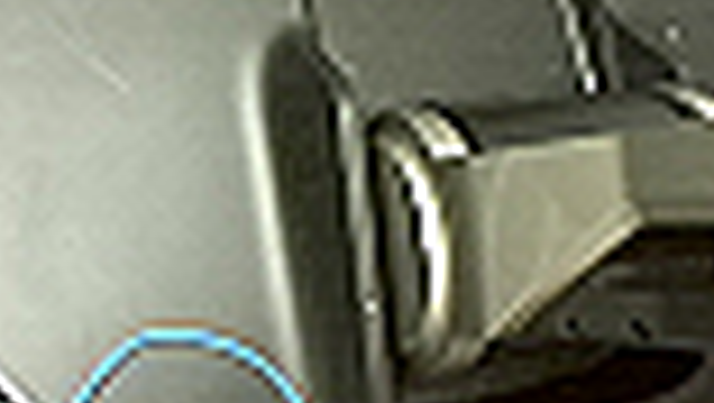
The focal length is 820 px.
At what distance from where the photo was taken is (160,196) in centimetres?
38.2

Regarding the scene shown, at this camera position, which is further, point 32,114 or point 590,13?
point 590,13

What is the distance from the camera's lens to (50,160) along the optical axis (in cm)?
37.0

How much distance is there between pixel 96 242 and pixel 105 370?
0.189 feet

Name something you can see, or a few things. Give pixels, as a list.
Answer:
- blue cable [86,398]

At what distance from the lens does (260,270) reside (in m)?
0.39

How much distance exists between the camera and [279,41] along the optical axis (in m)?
0.41

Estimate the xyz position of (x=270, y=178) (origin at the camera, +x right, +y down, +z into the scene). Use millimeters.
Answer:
(-42, -11, 398)

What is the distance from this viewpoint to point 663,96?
1.338ft

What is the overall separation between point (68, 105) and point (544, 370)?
292 mm

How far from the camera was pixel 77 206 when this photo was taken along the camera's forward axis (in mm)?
370

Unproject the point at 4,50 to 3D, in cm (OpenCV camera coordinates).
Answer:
(-15.7, -6.7, 37.1)

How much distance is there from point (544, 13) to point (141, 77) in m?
0.25

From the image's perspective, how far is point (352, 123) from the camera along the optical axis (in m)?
0.37

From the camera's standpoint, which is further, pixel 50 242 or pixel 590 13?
pixel 590 13

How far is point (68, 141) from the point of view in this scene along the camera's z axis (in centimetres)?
37.3

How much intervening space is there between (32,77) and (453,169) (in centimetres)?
19.4
